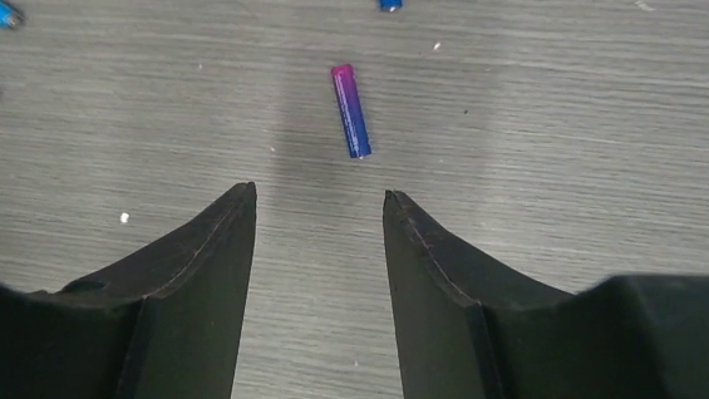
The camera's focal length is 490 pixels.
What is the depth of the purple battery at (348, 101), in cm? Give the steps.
Actual span ≈ 4.2 cm
Edge pixels: (341, 66), (361, 156)
Span in the image = √((361 − 341)² + (156 − 66)²) = 92 px
Distance from the camera = focal length × actual span / span in the image = 490 × 4.2 / 92 = 22.4 cm
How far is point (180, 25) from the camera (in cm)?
23.5
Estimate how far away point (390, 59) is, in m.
0.23
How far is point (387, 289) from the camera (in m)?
0.23
